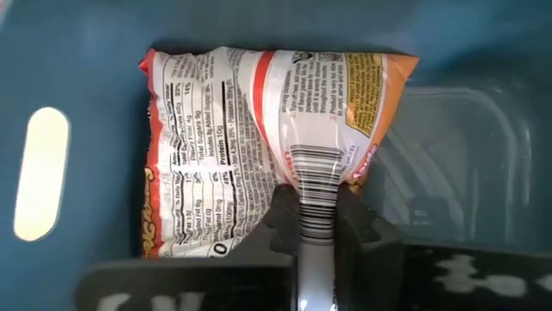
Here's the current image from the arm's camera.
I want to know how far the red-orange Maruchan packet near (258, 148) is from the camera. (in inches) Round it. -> 4 inches.
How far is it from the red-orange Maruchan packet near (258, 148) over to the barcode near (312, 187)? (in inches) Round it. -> 1 inch.
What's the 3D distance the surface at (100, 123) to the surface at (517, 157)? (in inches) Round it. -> 7 inches.
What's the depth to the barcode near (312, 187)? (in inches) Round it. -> 4 inches.
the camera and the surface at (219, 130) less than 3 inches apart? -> No.
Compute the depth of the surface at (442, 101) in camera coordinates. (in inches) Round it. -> 5 inches.
